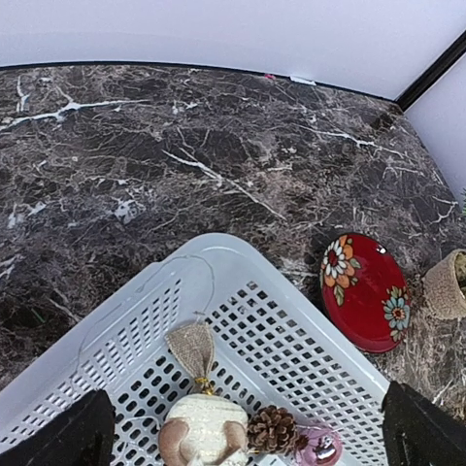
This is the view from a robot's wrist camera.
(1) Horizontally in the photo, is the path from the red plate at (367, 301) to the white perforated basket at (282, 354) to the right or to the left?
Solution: left
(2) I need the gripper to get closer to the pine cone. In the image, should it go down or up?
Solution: down
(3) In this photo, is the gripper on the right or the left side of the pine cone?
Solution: left
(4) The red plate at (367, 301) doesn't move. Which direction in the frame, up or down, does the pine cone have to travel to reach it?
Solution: up
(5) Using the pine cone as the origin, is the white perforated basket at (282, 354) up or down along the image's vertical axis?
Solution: up
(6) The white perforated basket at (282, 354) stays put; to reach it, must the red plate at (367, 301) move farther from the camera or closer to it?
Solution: closer
